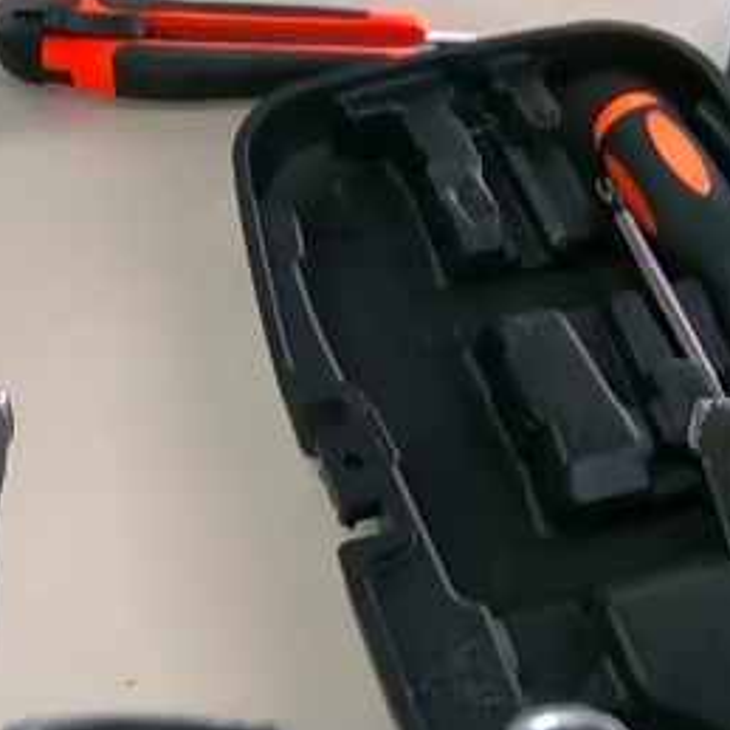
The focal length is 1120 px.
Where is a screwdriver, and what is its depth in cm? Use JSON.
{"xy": [624, 133], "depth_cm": 30.0}
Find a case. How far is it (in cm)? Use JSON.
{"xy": [486, 387], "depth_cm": 27.5}
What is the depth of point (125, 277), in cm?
32.5
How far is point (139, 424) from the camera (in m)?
0.296
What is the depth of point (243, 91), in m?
0.351
